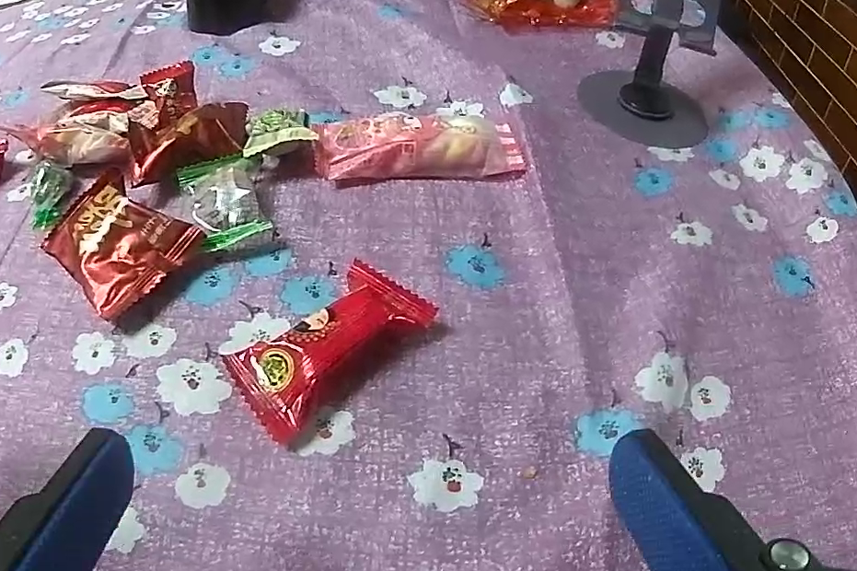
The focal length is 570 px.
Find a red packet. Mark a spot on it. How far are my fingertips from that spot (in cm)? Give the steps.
Where the fingertips would meet: pixel (379, 422), depth ≈ 12.9 cm
Red packet: pixel (326, 351), depth ≈ 17.6 cm
Forward = object depth - fingertip depth = 17.6 - 12.9 = 4.7 cm
Right of the fingertips ≈ -1.6 cm
Down from the fingertips ≈ -1.0 cm
Distance = sqrt(forward^2 + right^2 + down^2) = sqrt(4.7^2 + (-1.6)^2 + (-1.0)^2) = 5.1 cm
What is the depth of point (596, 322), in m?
0.20
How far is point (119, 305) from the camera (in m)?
0.20
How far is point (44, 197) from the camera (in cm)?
24.6
